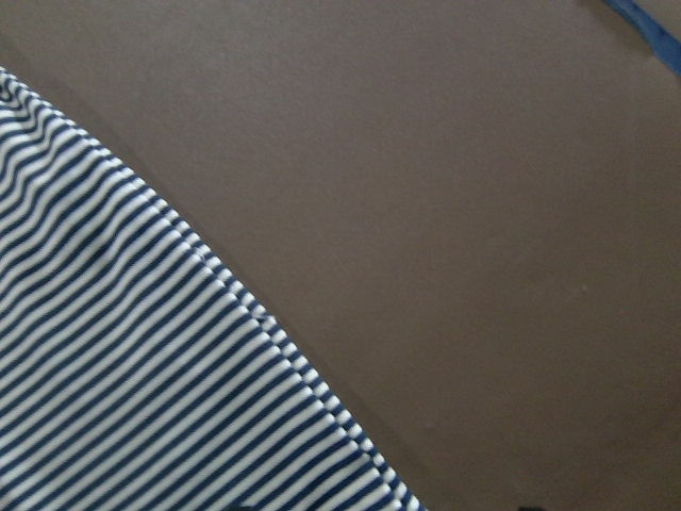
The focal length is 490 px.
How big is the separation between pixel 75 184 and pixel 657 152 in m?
0.215

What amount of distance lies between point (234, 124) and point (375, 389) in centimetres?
11.6

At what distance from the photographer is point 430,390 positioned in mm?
180

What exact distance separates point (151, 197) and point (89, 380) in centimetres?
6.8

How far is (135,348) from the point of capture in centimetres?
17.1

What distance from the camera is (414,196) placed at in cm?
18.7

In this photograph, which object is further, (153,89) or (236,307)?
(153,89)

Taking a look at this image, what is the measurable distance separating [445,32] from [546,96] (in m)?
0.046

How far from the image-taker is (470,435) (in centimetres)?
17.8

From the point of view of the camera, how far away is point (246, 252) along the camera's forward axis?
19.0 cm

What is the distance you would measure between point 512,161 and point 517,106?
0.021 metres

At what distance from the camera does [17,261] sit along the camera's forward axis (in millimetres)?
181

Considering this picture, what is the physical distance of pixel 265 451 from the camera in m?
0.162

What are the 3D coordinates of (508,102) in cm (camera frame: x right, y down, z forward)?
(6.3, -5.8, 18.7)

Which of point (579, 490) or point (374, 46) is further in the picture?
point (374, 46)

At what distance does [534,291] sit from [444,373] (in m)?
0.045

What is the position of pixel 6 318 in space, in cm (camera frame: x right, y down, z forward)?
(-12.2, 2.4, 17.8)

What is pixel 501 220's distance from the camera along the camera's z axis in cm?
18.4

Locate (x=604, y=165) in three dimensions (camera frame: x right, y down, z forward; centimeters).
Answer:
(9.8, -3.3, 18.2)

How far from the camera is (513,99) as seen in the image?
0.187 metres

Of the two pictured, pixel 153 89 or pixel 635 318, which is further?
pixel 153 89
